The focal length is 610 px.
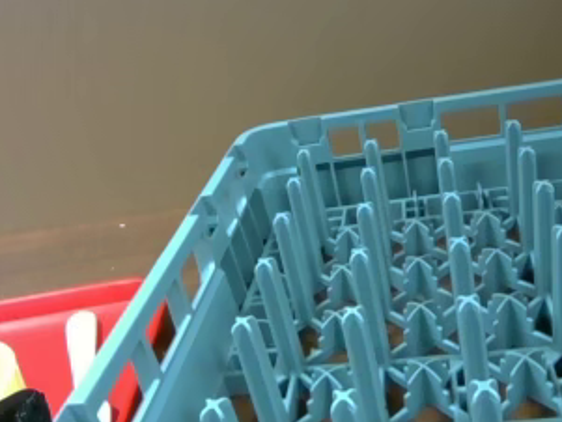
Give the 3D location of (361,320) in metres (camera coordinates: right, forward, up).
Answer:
(0.038, 0.280, -0.050)

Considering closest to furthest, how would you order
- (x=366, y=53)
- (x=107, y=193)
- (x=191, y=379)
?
(x=191, y=379) < (x=366, y=53) < (x=107, y=193)

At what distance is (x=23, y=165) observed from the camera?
2.175 ft

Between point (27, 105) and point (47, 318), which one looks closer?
point (47, 318)

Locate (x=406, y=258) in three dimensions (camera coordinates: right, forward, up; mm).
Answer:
(89, 421, -33)

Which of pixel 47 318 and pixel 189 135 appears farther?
pixel 189 135

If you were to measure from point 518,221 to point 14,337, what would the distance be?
1.320ft

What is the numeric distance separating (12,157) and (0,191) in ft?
0.143

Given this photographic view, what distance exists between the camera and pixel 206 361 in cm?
35.8

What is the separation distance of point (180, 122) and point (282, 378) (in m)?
0.342

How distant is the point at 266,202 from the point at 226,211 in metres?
0.060

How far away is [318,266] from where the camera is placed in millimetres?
439

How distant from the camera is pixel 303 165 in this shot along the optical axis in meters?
0.476

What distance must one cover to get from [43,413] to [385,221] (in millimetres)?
379

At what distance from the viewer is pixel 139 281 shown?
514mm

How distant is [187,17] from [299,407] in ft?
1.271

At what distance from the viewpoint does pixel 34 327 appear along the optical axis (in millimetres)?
507

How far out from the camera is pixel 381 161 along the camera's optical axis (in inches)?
19.22

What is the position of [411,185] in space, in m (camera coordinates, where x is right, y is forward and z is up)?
(0.109, 0.494, 0.021)

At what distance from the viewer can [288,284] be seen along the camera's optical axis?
398mm

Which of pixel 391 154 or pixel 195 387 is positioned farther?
pixel 391 154

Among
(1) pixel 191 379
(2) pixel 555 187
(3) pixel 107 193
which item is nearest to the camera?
(1) pixel 191 379

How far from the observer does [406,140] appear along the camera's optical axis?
0.487m
